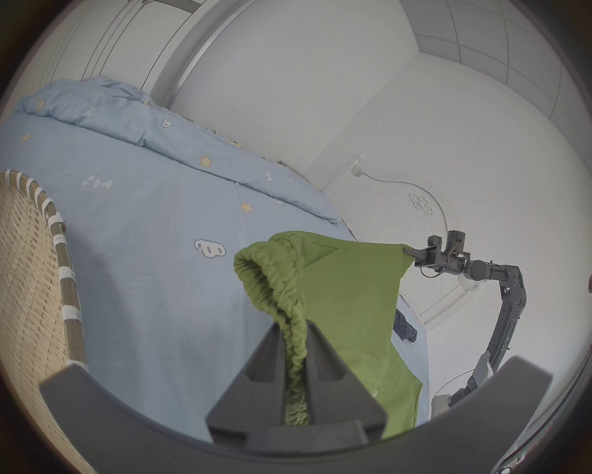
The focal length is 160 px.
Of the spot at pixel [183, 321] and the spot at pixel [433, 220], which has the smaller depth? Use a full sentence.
The spot at pixel [183, 321] and the spot at pixel [433, 220] differ in depth, and the closer of them is the spot at pixel [183, 321].
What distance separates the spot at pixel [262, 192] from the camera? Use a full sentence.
Measured from the camera, the spot at pixel [262, 192] is 57.1 centimeters away.
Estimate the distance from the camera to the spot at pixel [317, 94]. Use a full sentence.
From the viewpoint of this photo, the spot at pixel [317, 94] is 122.4 centimeters away.
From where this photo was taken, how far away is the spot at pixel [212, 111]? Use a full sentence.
The depth at the spot at pixel [212, 111] is 99.2 centimeters.
